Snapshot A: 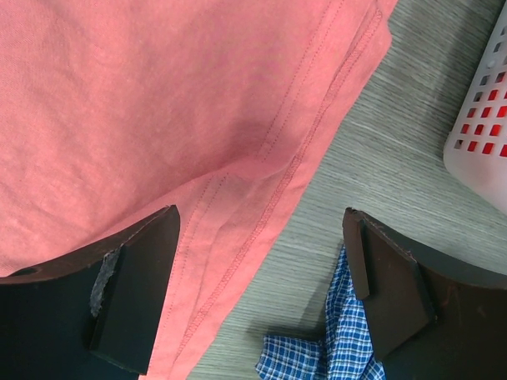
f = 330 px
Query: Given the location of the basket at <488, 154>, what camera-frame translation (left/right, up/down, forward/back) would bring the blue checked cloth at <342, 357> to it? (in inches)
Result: 2.9 inches to the right; 5.1 inches up; 1.3 inches back.
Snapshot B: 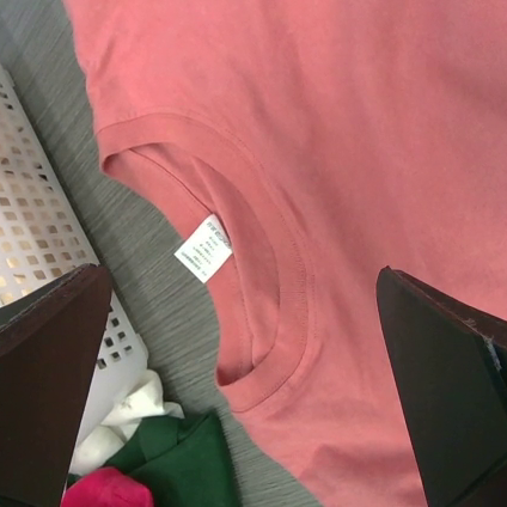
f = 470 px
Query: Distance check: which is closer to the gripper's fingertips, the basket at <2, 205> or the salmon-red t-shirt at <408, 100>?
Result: The salmon-red t-shirt.
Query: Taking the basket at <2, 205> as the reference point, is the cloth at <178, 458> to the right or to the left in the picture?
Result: Right.
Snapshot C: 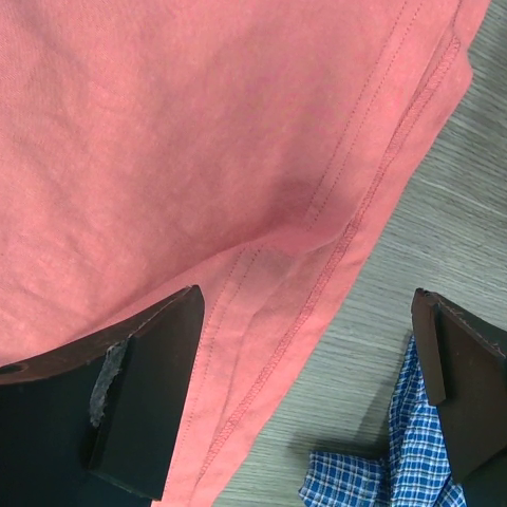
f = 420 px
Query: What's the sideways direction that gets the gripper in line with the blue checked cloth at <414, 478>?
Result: Right.
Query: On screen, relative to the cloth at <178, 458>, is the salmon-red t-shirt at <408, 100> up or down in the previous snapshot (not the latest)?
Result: Up.
